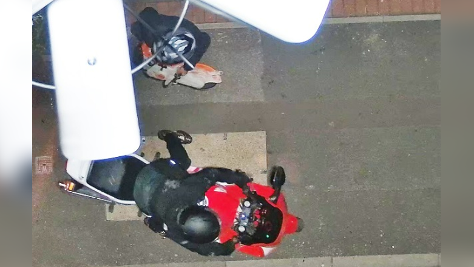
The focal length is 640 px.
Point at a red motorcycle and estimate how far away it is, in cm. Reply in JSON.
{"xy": [221, 197], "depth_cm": 455.8}
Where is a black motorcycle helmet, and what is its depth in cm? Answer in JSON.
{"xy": [199, 224], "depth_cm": 431.2}
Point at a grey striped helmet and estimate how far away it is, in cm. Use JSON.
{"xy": [178, 44], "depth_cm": 484.4}
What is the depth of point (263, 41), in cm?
546.0
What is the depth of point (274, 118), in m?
5.51
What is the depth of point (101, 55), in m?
4.03
